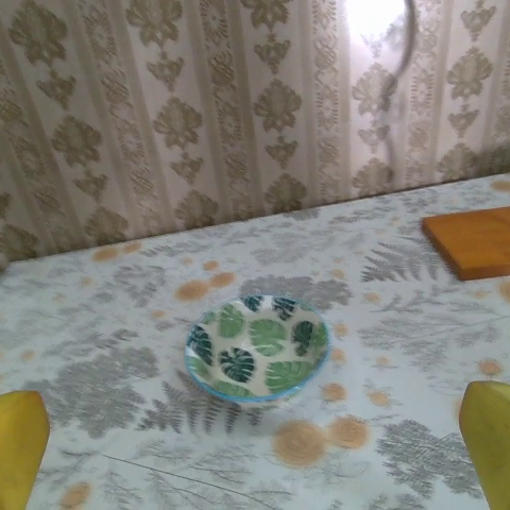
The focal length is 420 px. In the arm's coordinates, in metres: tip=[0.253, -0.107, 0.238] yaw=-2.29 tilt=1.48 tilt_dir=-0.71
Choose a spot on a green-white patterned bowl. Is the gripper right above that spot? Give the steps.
Green-white patterned bowl: pixel (254, 350)
Going straight down, the gripper lands: below the image
Offset right in the image ≈ -0.019 m
Offset up in the image ≈ 0.234 m
Image right, in the arm's axes = (cos(yaw), sin(yaw)) = (cos(-2.29), sin(-2.29)) = (-0.659, -0.752)
Image up, in the arm's axes = (-sin(yaw), cos(yaw)) = (0.752, -0.659)
Move = offset right · image right + offset up · image up = -0.019 · (-0.659, -0.752) + 0.234 · (0.752, -0.659) = (0.188, -0.140) m
Target = tip + move = (0.253, -0.107) + (0.188, -0.140) = (0.441, -0.247) m
Distance to move = √(0.188² + (-0.140)²) = 0.234 m
Lined up (within 0.02 m)? 0.234 ≥ 0.02, so no
